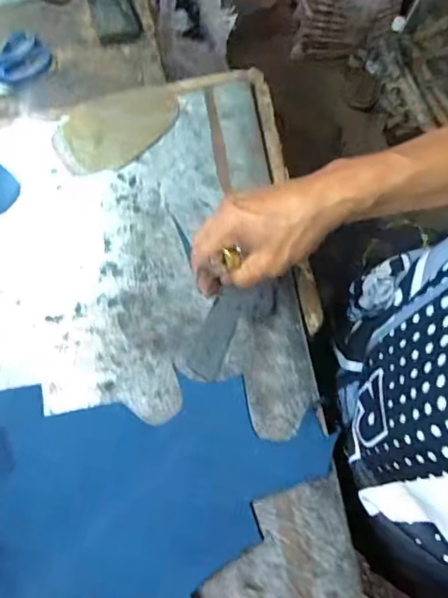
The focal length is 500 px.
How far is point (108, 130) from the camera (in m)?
0.561
